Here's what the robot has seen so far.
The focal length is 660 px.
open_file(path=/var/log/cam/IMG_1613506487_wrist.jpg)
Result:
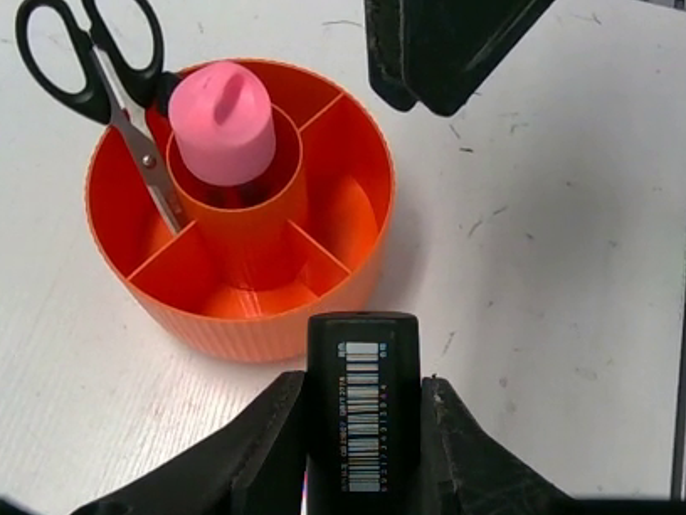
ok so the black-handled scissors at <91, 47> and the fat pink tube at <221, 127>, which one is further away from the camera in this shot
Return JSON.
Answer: {"value": "black-handled scissors"}
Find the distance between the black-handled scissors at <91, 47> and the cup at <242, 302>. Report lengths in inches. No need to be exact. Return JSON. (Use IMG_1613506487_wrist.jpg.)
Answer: {"value_in": 6}
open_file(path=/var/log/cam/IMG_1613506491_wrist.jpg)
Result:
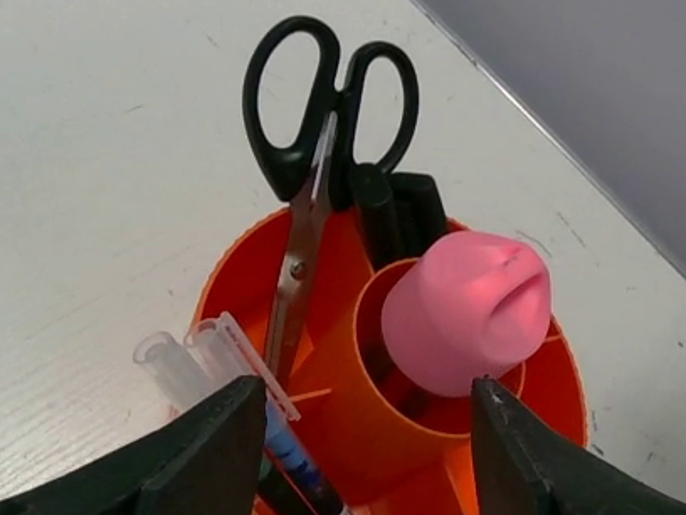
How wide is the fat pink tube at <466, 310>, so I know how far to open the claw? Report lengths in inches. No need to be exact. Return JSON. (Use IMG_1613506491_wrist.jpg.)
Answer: {"value_in": 2}
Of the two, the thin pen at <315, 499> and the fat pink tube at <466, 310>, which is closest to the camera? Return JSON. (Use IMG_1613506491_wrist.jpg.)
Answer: {"value": "fat pink tube"}
